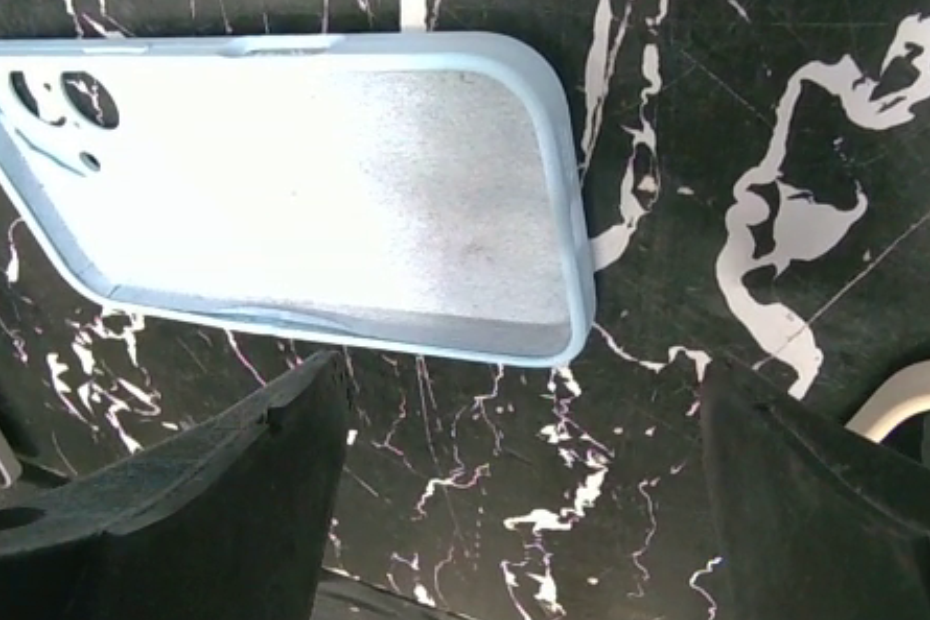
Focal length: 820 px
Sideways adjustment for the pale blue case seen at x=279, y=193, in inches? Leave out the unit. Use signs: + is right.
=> -2.2
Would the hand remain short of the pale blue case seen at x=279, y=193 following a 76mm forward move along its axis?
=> no
